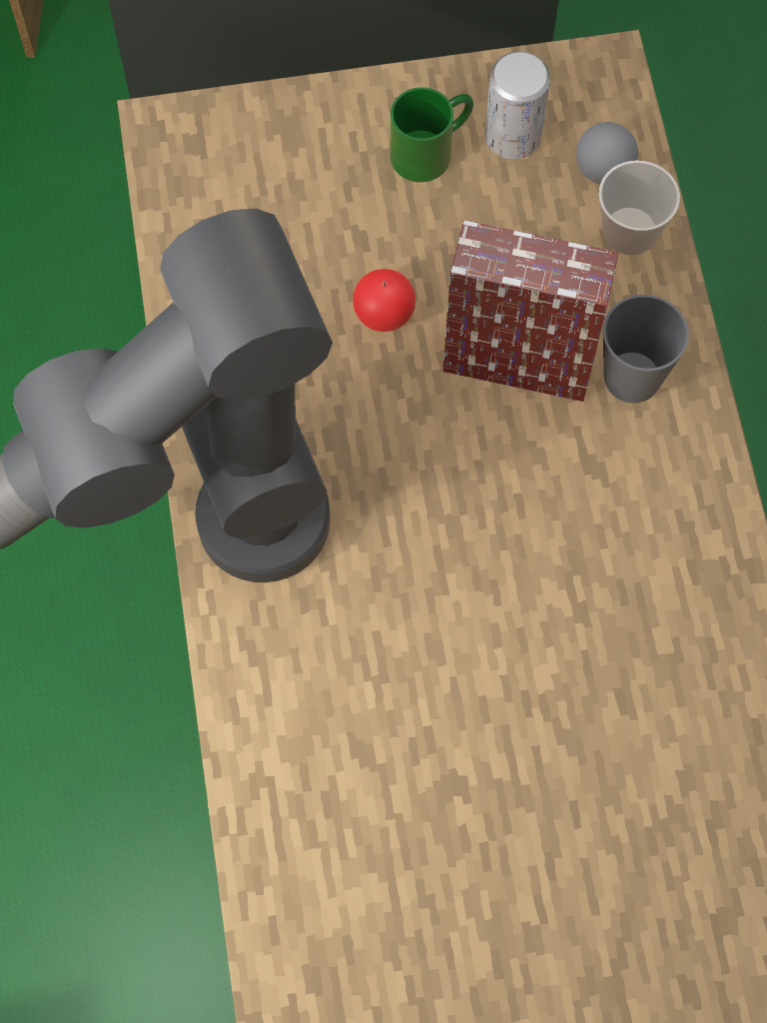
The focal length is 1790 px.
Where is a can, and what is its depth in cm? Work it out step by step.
Position in the image: (516, 105)
Endpoints: (488, 102), (545, 109)
Apparent size = √((545 − 488)² + (109 − 102)²) = 57 px
Physical size ≈ 6.4 cm
Depth = focal length × physical size ÷ apparent size = 1790 × 6.4 ÷ 57 = 201.0 cm
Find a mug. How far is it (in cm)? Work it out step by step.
Position in the image: (424, 132)
Endpoints: (419, 181), (434, 90)
Apparent size = √((434 − 419)² + (181 − 90)²) = 92 px
Physical size ≈ 10.3 cm
Depth = focal length × physical size ÷ apparent size = 1790 × 10.3 ÷ 92 = 200.4 cm
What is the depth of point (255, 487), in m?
1.68
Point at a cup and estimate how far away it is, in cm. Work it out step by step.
Position in the image: (636, 205)
Endpoints: (639, 161), (639, 253)
Apparent size = 253 − 161 = 92 px
Physical size ≈ 10.1 cm
Depth = focal length × physical size ÷ apparent size = 1790 × 10.1 ÷ 92 = 196.5 cm
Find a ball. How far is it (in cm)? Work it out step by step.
Position in the image: (604, 149)
Endpoints: (578, 165), (630, 133)
Apparent size = √((630 − 578)² + (165 − 133)²) = 61 px
Physical size ≈ 6.7 cm
Depth = focal length × physical size ÷ apparent size = 1790 × 6.7 ÷ 61 = 196.6 cm
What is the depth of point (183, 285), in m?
1.44
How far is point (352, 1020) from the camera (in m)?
1.71
